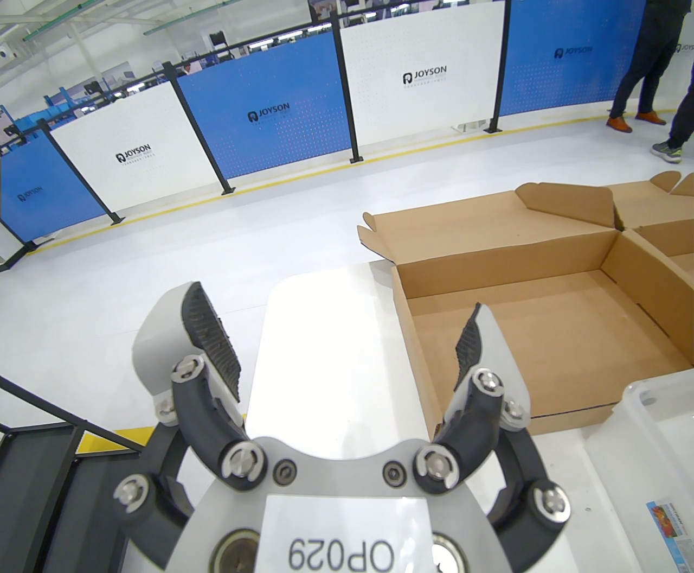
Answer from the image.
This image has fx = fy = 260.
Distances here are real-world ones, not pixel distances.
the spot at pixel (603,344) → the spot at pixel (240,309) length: 1.48 meters
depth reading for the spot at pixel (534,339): 0.31 meters
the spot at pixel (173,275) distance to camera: 1.82 meters
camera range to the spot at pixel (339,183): 2.34 meters
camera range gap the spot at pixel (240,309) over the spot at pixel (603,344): 1.19 meters
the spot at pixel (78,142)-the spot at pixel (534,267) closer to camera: the spot at pixel (534,267)
